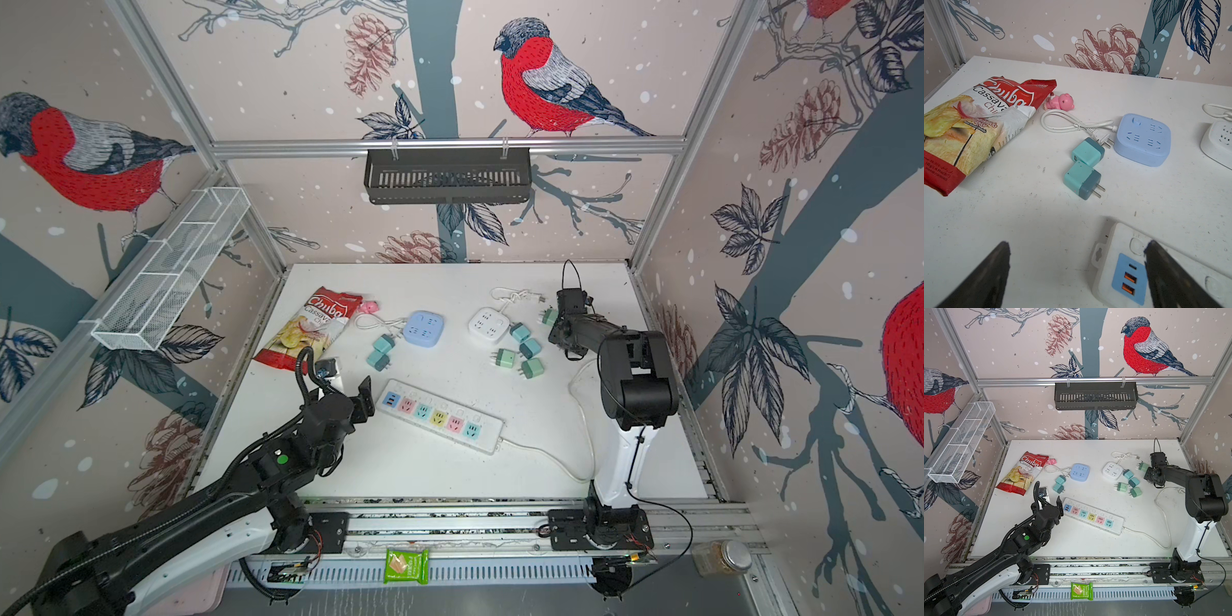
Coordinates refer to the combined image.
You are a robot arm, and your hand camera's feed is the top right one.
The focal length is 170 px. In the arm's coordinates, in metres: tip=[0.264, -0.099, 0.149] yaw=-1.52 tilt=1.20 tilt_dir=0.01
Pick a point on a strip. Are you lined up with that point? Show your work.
Strip: pixel (1124, 266)
Spot straight below the gripper: (1063, 285)
Gap right in the picture ≈ 0.066 m
Gap up in the picture ≈ 0.012 m
Picture right, in the arm's axes = (cos(yaw), sin(yaw)) = (cos(-1.52), sin(-1.52)) = (0.051, -0.999)
Picture up, in the arm's axes = (-sin(yaw), cos(yaw)) = (0.999, 0.051)
Move = gap right × picture right + gap up × picture up = 0.066 × (0.051, -0.999) + 0.012 × (0.999, 0.051) = (0.015, -0.065) m
Goal = tip + move = (0.264, -0.099) + (0.015, -0.065) = (0.279, -0.164) m
Distance to move = √(0.015² + (-0.065)²) = 0.067 m
Lined up (within 0.02 m)? 0.067 ≥ 0.02, so no
